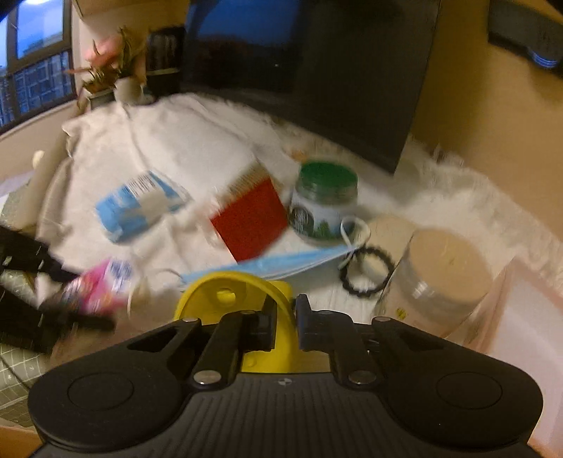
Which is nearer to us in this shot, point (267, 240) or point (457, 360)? It's point (457, 360).
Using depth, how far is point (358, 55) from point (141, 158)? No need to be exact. 16 inches or so.
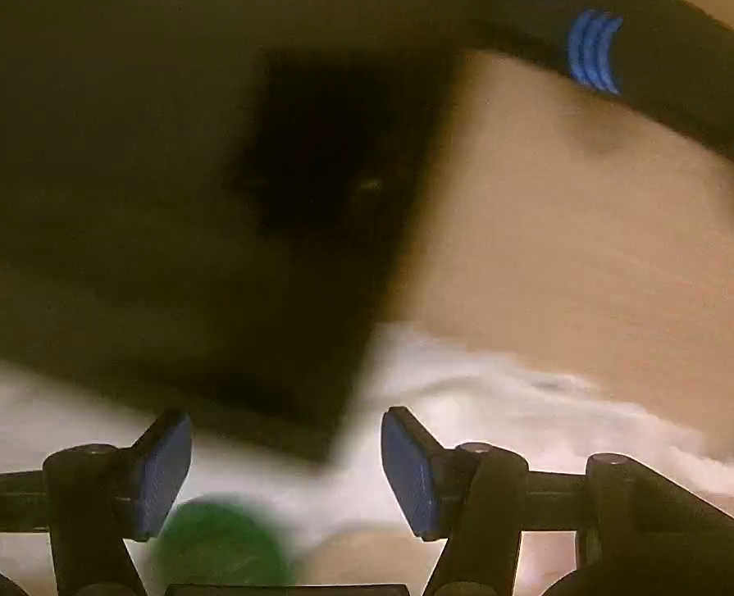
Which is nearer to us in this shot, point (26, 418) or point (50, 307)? It's point (50, 307).
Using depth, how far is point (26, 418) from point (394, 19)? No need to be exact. 11 inches or so.
